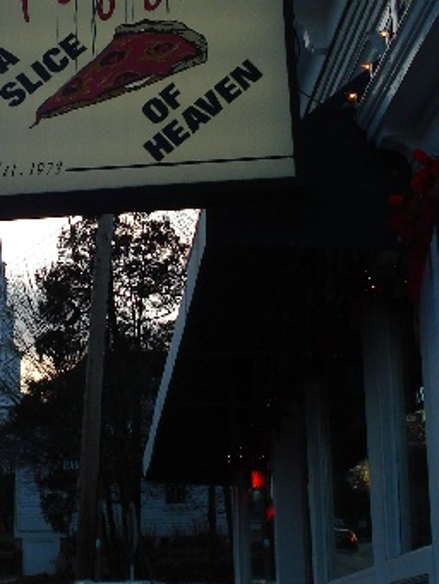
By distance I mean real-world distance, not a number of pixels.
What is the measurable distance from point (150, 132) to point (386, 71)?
3.51 feet

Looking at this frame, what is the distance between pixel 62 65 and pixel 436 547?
261 cm

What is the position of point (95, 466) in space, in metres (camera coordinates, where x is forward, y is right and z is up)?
(22.71, -2.03, -2.83)

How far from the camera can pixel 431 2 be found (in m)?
5.13

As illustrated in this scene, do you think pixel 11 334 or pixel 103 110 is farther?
pixel 11 334

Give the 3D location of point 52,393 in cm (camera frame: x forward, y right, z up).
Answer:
(3608, -435, -263)

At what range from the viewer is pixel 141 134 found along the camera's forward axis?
6.03 m

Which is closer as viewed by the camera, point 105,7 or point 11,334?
point 105,7

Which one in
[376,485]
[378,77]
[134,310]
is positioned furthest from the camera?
[134,310]

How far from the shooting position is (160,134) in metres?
6.02

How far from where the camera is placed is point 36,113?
606cm

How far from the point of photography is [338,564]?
8.56 meters

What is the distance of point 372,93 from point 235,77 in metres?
0.62

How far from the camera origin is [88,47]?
612 centimetres

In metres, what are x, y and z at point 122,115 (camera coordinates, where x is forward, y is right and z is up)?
(6.04, -0.42, 0.78)

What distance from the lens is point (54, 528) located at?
44.7 meters

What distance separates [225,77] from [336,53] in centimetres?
361

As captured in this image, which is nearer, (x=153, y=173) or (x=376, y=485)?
(x=153, y=173)

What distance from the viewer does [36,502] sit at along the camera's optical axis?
48.4 m

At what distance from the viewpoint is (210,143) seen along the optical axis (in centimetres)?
598

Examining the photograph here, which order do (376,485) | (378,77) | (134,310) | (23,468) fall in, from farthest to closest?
(23,468) > (134,310) > (376,485) > (378,77)

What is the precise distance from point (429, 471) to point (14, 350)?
31140 mm

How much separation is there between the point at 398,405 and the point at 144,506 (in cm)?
4111
